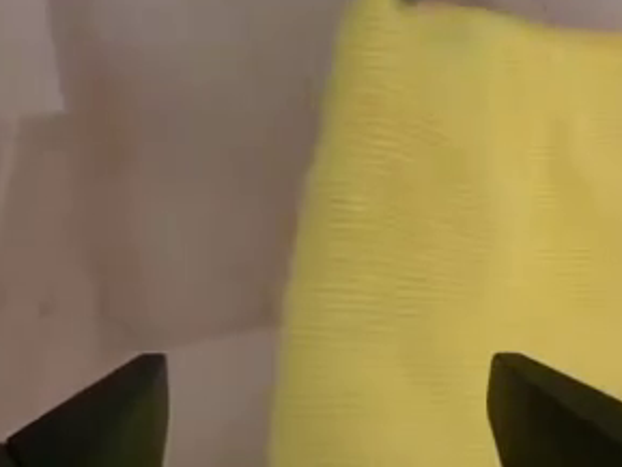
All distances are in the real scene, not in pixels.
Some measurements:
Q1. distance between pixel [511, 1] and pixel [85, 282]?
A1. approx. 164 mm

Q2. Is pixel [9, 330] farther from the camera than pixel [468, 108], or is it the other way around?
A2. pixel [468, 108]

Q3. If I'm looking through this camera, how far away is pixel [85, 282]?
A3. approx. 190 mm

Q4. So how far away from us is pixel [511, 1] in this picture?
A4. approx. 236 mm

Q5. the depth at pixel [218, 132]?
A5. approx. 210 mm

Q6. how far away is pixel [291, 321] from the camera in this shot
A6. approx. 184 mm

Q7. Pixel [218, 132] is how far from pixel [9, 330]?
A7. approx. 82 mm

